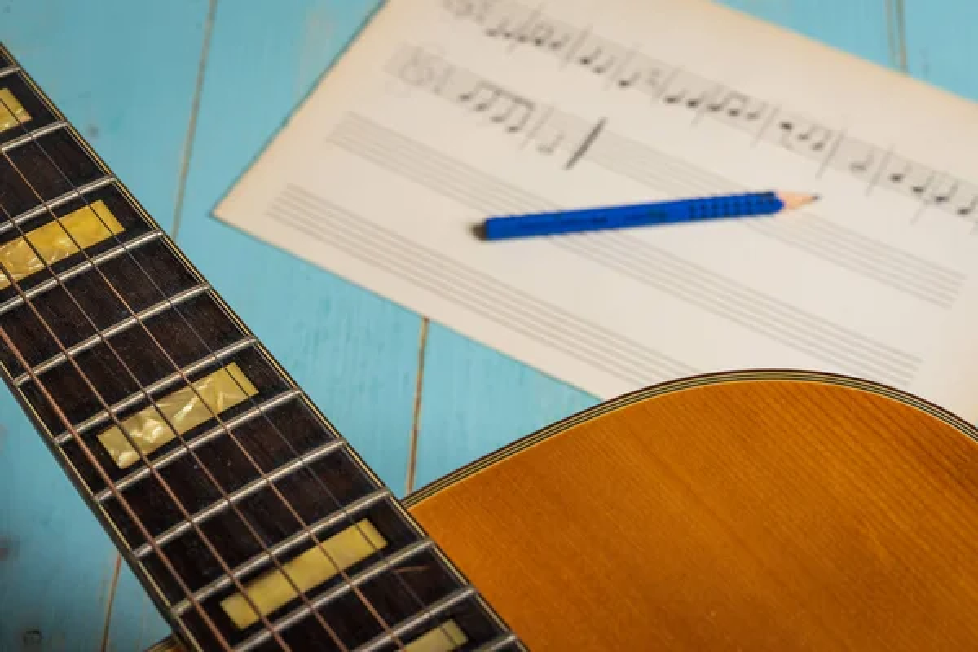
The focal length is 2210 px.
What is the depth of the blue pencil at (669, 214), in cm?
68.8
